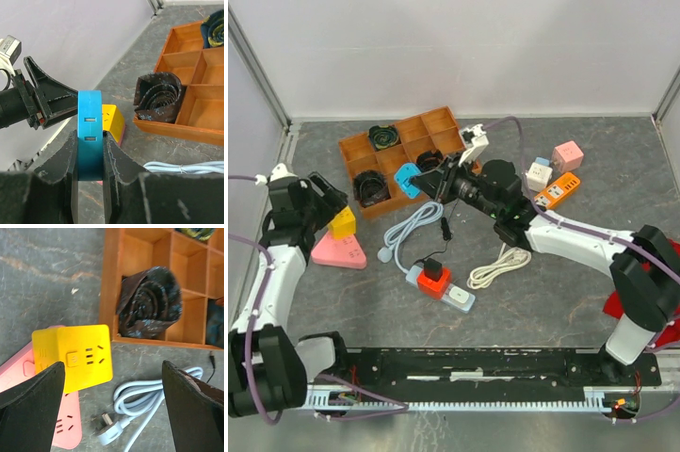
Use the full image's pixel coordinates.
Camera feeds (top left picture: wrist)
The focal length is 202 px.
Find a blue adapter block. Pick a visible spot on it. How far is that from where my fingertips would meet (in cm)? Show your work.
Where the fingertips would meet: at (91, 135), depth ≈ 15.0 cm
Blue adapter block: at (89, 116), depth ≈ 13.3 cm
Ahead = object depth - fingertip depth = 13.3 - 15.0 = -1.7 cm
Right of the fingertips ≈ -0.1 cm
Down from the fingertips ≈ -1.4 cm
Total distance = √(ahead² + right² + down²) = √((-1.7)² + (-0.1)² + (-1.4)²) = 2.2 cm
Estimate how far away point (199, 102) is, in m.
0.386
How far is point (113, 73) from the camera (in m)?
0.614
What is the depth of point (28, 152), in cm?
70.9
